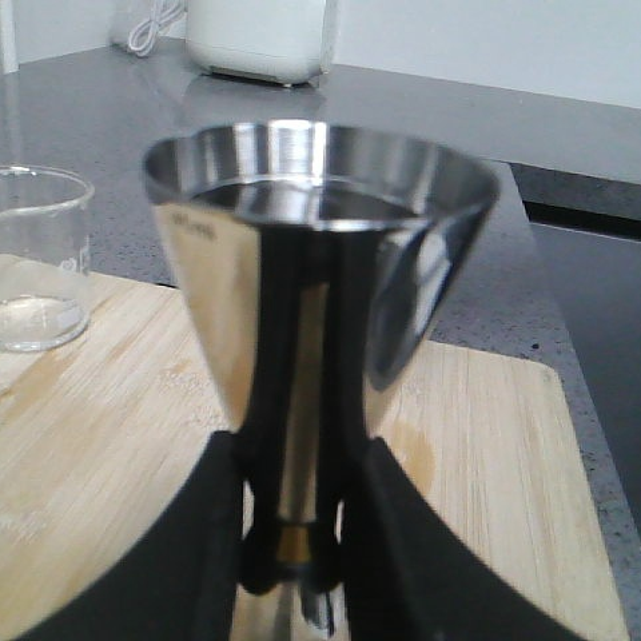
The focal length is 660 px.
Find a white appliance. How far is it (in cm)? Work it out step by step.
Pixel: (275, 40)
Opposite edges: (187, 42), (333, 42)
Size in the image = 333 - 187 = 146 px
True size: about 20.6 cm
Distance from the camera = focal length * true size / size in the image = 660 * 20.6 / 146 = 93.1 cm
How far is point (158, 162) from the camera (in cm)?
9.3
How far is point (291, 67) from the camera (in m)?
0.91
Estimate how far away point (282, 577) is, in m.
0.07
